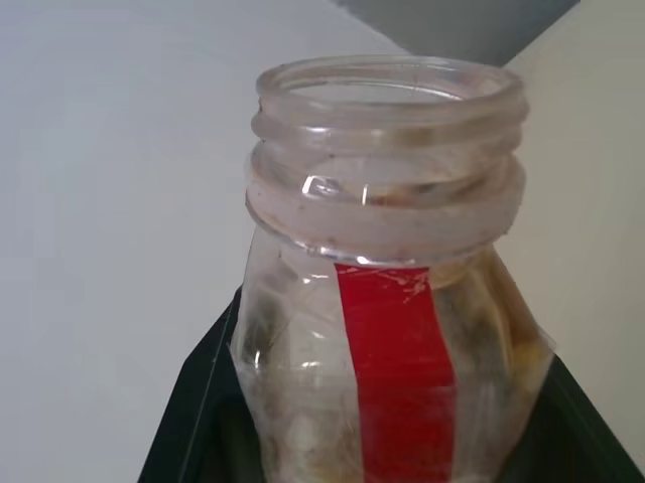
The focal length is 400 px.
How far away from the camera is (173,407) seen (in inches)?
2.48

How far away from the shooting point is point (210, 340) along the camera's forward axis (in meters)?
0.075

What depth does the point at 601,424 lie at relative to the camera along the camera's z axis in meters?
0.064

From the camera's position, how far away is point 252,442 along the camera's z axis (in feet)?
0.206

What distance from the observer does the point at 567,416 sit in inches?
2.57

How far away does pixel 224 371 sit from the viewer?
66mm

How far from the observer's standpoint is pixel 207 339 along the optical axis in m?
0.076
